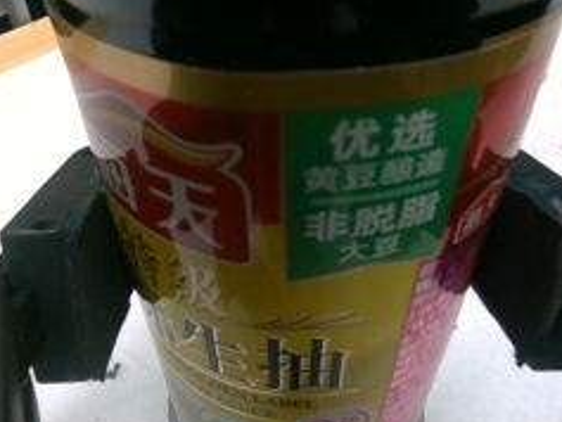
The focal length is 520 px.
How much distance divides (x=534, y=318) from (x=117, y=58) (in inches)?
2.71

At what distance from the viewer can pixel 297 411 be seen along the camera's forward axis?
0.073m

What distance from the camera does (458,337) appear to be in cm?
17.6

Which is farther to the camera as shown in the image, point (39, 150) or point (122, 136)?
point (39, 150)

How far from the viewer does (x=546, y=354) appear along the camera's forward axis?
3.07 inches

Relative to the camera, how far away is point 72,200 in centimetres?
7.4

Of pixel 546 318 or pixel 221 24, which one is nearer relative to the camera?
pixel 221 24

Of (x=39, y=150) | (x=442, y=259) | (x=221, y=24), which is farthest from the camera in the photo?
(x=39, y=150)

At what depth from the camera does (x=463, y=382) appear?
164 millimetres

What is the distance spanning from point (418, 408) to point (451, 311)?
28 millimetres

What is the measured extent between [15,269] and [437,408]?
133mm

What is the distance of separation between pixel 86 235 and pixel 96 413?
10.7cm

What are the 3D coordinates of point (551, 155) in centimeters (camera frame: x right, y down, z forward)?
(13.0, -2.7, 24.9)

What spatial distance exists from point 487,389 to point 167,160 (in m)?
0.148

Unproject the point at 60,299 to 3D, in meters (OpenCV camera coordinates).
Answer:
(-0.030, 0.012, 0.069)

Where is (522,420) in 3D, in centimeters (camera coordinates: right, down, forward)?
(7.2, 6.2, 15.4)

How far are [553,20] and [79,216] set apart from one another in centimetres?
6.1

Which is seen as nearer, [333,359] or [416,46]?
[416,46]

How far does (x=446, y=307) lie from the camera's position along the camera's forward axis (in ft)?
0.232

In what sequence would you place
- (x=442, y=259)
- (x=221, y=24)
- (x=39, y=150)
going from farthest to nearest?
(x=39, y=150), (x=442, y=259), (x=221, y=24)

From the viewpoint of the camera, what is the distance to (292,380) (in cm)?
6.8

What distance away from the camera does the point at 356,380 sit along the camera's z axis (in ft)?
0.230

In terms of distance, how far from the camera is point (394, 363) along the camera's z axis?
0.071 meters
